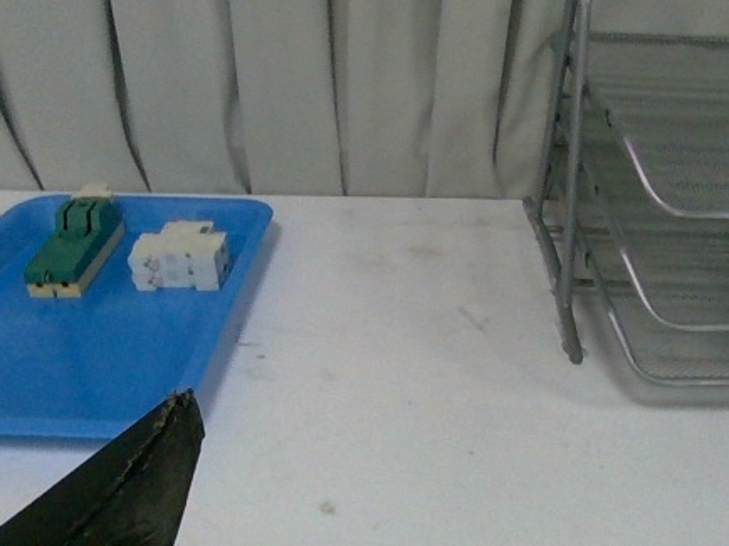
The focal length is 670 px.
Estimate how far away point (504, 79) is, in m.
0.667
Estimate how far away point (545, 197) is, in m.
0.701
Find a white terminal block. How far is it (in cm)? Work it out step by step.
Pixel: (178, 261)
Endpoints: (130, 256), (229, 256)
Size in pixels = 229 - 130 = 99 px
Actual size ≈ 8.2 cm
Depth = focal length × actual size / size in pixels = 670 × 8.2 / 99 = 55.5 cm
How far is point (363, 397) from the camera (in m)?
0.484
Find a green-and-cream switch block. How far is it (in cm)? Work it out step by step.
Pixel: (74, 246)
Endpoints: (42, 298), (108, 195)
Size in pixels = √((108 - 42)² + (298 - 195)²) = 122 px
Actual size ≈ 11.1 cm
Depth = focal length × actual size / size in pixels = 670 × 11.1 / 122 = 61.0 cm
